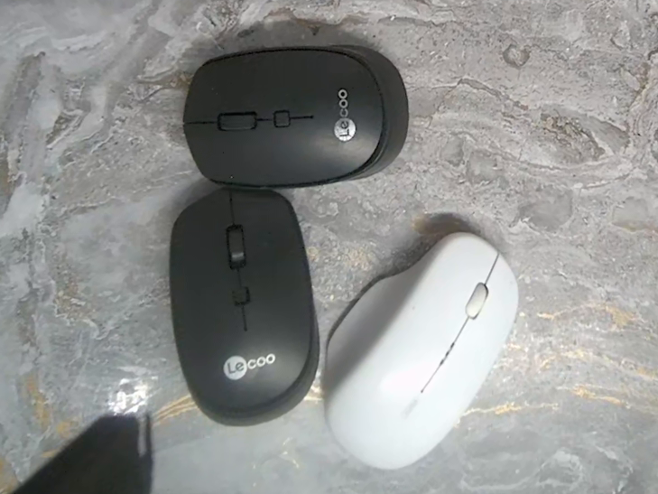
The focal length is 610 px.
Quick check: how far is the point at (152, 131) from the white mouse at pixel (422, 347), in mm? Around 151 millimeters.
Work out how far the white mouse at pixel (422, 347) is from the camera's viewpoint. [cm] Around 28 centimeters.
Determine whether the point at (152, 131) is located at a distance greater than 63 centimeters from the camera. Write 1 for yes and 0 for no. 0
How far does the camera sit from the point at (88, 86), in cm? Around 28 centimeters.
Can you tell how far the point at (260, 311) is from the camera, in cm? Around 27 centimeters.
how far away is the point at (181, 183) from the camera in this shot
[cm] Around 29 centimeters.
